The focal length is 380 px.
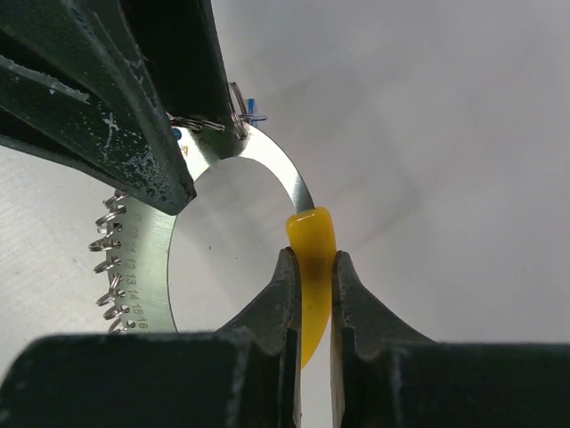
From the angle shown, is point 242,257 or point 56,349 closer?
point 56,349

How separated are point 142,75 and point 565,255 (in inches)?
15.13

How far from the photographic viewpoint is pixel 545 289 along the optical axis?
1.077 feet

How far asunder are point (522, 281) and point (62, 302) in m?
0.361

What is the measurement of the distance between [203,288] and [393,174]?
165 mm

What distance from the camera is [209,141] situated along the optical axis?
0.451 feet

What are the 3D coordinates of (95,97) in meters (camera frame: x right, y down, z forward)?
(-0.043, -0.027, 0.093)

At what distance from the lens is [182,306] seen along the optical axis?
27.3 cm

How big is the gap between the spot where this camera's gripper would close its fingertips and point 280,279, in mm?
44

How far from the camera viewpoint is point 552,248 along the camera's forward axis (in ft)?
1.069

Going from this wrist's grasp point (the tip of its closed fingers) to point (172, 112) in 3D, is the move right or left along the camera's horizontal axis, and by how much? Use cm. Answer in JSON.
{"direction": "left", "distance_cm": 5.3}

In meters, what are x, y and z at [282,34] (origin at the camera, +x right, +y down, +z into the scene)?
(-0.001, -0.126, 0.269)

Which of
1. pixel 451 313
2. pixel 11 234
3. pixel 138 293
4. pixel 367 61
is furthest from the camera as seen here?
pixel 451 313

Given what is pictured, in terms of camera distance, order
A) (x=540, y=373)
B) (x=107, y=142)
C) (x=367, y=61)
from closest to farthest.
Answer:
(x=540, y=373)
(x=107, y=142)
(x=367, y=61)

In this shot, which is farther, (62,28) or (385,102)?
(385,102)

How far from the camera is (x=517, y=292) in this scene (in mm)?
322

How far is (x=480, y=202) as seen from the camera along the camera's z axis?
1.011 ft

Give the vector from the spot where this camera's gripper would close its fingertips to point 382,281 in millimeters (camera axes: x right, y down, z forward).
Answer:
(65, 36, 150)

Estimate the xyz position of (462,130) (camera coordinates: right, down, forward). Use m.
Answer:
(0.145, -0.068, 0.300)

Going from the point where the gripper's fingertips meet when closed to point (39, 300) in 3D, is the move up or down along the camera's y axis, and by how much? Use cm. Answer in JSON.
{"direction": "down", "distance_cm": 3.8}

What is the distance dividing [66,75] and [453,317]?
31.8 centimetres

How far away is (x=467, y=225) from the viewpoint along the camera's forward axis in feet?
1.009

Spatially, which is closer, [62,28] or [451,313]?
[62,28]

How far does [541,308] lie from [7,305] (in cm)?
41.7

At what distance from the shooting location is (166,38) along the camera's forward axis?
4.87 inches

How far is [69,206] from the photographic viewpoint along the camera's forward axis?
25.6 cm

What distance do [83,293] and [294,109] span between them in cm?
18.8
